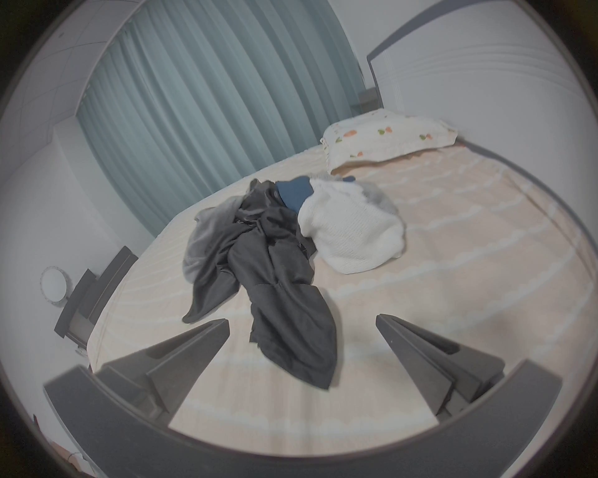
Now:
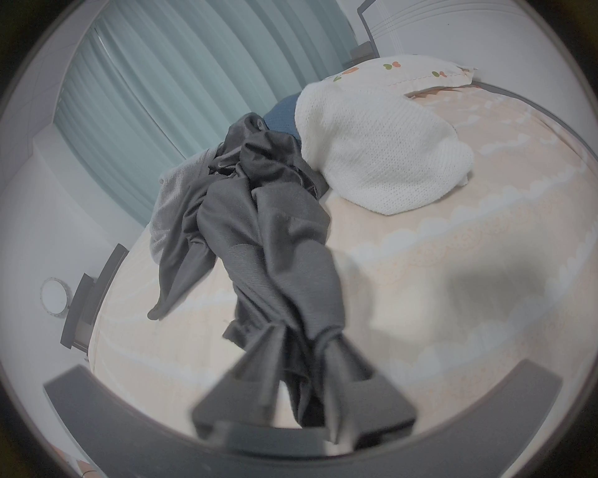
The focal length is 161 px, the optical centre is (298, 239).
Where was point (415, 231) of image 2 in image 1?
[355, 286]
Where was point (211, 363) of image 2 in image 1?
[239, 348]
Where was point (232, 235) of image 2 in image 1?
[255, 276]
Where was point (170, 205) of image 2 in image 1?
[203, 240]
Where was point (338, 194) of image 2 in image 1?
[320, 255]
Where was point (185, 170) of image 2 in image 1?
[217, 215]
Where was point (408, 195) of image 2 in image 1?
[356, 265]
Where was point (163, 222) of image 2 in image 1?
[197, 251]
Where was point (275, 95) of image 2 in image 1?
[287, 131]
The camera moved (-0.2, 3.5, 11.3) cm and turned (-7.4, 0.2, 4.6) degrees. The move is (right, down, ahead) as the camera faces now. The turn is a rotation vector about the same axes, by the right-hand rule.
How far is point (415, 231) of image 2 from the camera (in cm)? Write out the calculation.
In image 1: (355, 286)
Lens distortion: too large to triangulate
Depth ≈ 9.8 cm
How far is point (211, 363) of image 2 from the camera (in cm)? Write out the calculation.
In image 1: (239, 348)
Lens distortion: too large to triangulate
Depth ≈ 10.4 cm
